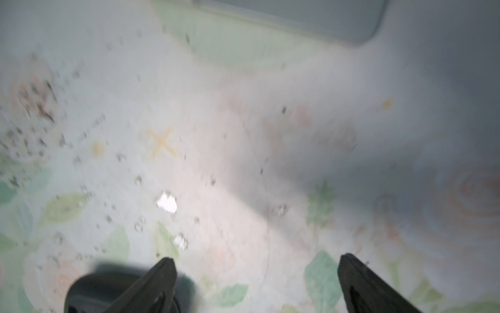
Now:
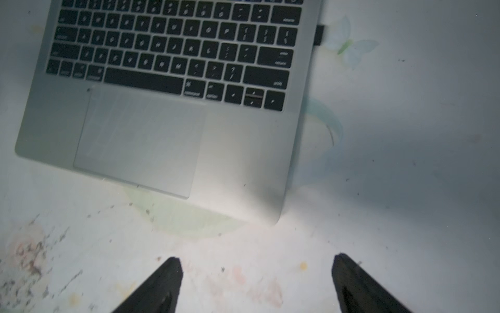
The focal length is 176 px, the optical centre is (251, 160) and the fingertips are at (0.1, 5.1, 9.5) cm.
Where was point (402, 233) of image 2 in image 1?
out of view
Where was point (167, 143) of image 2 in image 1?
out of view
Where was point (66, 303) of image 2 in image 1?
[88, 153]
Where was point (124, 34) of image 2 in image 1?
out of view
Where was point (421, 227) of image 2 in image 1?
out of view
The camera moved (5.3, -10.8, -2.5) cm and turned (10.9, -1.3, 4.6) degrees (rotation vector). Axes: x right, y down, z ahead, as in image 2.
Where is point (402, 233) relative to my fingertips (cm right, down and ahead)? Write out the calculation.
Same point in image 1: out of view, so can't triangulate
Estimated depth ≈ 14.4 cm
Right of the camera ≈ 12.4 cm
Down from the camera ≈ 5.5 cm
Offset = (right, down, depth) - fingertips = (12.4, 5.5, 14.4) - (0.1, 5.1, 9.5) = (12.3, 0.4, 4.9) cm
If I closed now, would that point be between the fingertips? no
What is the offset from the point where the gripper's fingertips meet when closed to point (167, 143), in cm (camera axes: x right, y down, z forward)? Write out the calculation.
Same point in image 1: out of view, so can't triangulate
Estimated depth ≈ 18.0 cm
Right of the camera = (x - centre x) × depth / focal length = (167 - 251) × 18.0 / 176 = -8.6 cm
Down from the camera = (y - centre y) × depth / focal length = (143 - 160) × 18.0 / 176 = -1.7 cm
Offset = (right, down, depth) - fingertips = (-8.6, -1.7, 18.0) - (0.1, 5.1, 9.5) = (-8.7, -6.8, 8.5) cm
If I closed now, would that point be between the fingertips? no
